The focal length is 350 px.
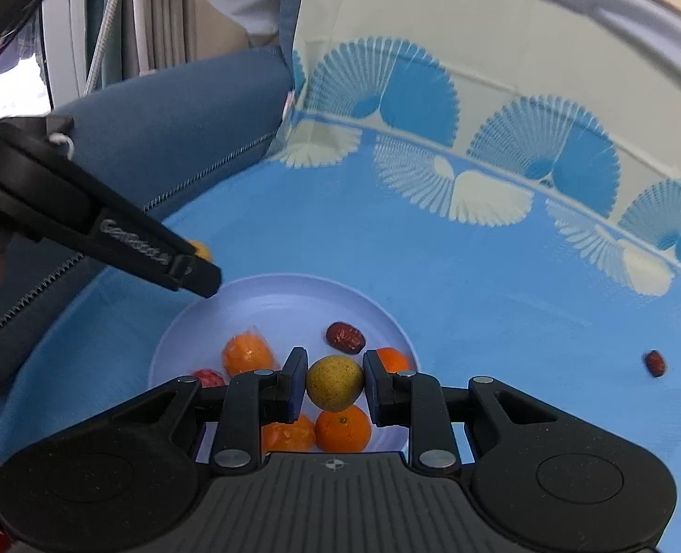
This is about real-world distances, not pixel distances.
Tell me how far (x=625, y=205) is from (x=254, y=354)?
24.53 inches

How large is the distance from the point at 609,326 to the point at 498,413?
384mm

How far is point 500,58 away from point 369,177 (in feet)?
0.982

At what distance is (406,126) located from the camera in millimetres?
545

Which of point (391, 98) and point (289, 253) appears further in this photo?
point (391, 98)

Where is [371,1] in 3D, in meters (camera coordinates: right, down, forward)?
(0.053, -0.467, 0.455)

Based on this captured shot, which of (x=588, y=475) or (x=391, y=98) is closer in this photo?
(x=588, y=475)

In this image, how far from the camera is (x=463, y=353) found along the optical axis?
0.301 meters

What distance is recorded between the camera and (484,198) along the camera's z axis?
1.619 ft

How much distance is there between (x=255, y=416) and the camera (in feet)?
0.240

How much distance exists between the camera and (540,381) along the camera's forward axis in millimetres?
278

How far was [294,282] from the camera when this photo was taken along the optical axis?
31.4 centimetres

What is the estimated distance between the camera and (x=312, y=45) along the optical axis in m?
0.523

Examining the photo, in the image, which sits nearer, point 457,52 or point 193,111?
point 193,111

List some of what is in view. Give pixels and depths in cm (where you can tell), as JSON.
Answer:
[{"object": "plate", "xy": [399, 336], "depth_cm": 28.0}, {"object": "red date", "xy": [346, 337], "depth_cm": 28.0}, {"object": "red fruit", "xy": [209, 378]}]

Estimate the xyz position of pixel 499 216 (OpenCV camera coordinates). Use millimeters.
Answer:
(233, -87, 468)

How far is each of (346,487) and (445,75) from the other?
0.585 m

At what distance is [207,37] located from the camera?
79.3 cm
